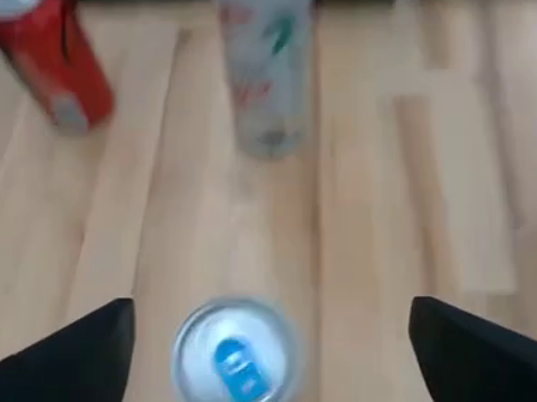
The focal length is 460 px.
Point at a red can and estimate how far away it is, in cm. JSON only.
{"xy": [27, 6], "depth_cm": 31.3}
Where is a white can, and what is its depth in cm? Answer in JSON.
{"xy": [261, 4], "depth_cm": 25.2}
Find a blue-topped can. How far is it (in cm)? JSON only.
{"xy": [236, 361], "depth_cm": 17.8}
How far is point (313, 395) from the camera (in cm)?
29.7
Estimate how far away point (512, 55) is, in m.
0.403
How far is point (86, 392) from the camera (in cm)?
7.9
